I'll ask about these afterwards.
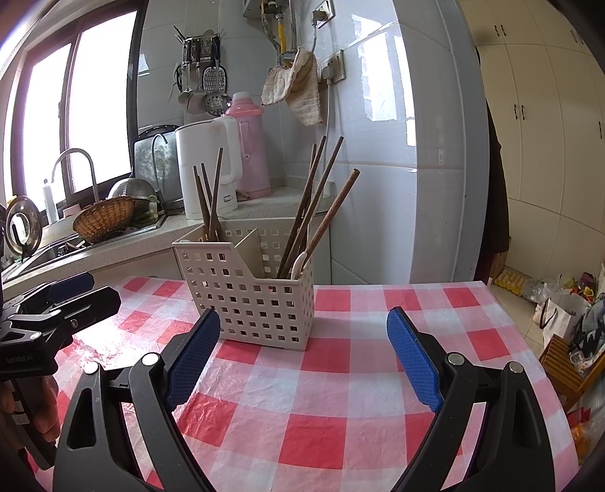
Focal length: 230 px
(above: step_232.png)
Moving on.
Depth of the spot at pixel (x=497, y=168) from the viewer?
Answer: 16.5 inches
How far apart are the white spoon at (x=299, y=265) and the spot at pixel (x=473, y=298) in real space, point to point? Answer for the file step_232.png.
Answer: 12.6 inches
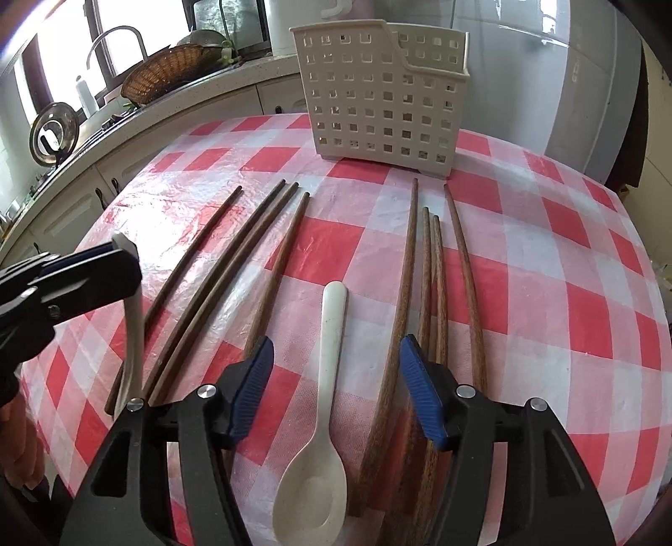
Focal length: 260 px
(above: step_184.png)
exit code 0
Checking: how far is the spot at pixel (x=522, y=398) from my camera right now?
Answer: 4.3 inches
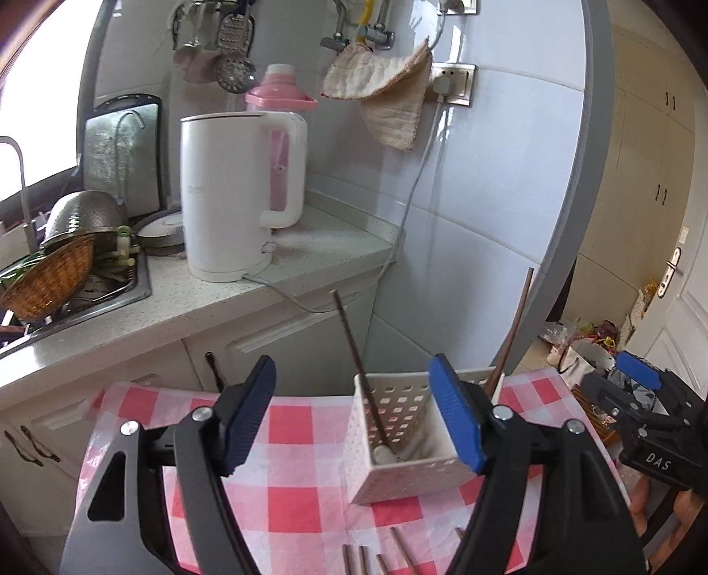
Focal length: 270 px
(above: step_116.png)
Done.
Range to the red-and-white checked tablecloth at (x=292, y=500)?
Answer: 9.0 inches
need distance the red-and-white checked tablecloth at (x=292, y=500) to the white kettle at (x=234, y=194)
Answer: 15.1 inches
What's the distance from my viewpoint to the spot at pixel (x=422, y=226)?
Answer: 20.6 inches
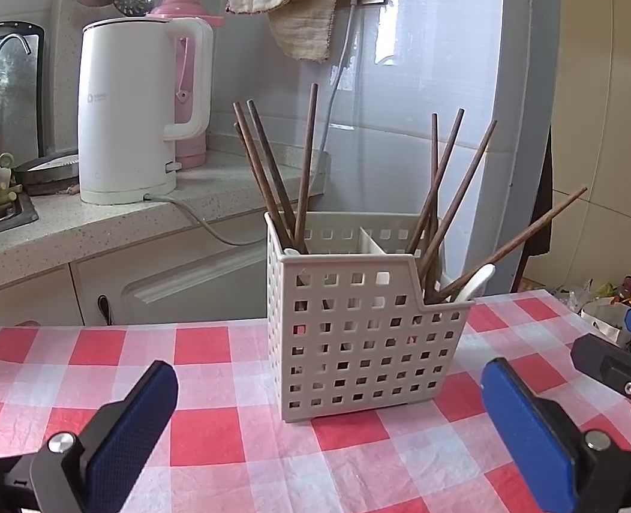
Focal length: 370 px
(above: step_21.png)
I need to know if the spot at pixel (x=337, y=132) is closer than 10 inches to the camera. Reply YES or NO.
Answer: NO
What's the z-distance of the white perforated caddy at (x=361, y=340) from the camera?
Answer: 9.8 inches
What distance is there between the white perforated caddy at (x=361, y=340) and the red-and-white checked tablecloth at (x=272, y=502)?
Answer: 5.1 inches
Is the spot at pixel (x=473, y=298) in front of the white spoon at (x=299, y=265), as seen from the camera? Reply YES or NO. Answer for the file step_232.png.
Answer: NO
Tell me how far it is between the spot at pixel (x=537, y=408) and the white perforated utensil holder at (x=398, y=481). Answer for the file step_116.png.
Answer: 13.3 inches
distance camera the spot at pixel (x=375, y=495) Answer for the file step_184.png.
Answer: 3.6 inches
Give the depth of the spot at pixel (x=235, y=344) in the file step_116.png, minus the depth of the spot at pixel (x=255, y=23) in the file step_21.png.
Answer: -9.4 inches
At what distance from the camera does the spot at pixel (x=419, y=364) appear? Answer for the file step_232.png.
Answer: 2.7 inches
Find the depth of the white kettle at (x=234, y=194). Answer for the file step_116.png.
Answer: 13.0 inches
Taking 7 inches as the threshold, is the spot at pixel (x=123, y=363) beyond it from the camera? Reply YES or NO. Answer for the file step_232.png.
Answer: YES
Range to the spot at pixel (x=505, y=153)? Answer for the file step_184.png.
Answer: 10.1 inches
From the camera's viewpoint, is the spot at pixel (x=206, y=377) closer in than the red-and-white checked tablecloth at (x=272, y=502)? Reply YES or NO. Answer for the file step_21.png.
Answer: NO
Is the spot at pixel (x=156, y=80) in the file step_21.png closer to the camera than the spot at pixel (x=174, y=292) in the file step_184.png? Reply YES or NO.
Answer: NO
